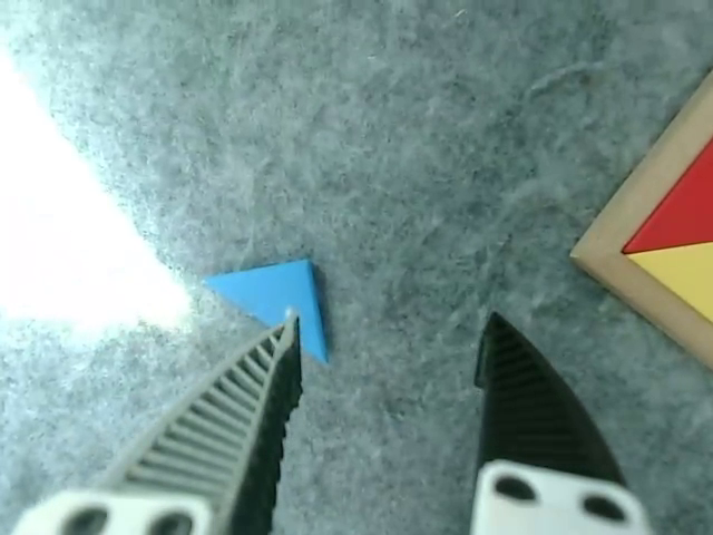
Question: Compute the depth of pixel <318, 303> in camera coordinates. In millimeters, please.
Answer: 162 millimeters.

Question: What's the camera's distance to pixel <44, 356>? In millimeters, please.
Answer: 171 millimeters.

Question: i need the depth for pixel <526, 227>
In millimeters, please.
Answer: 156 millimeters.

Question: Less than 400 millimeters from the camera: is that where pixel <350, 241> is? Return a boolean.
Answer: True

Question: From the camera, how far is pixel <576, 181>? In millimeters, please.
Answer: 156 millimeters.

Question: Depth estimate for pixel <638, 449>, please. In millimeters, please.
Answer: 163 millimeters.

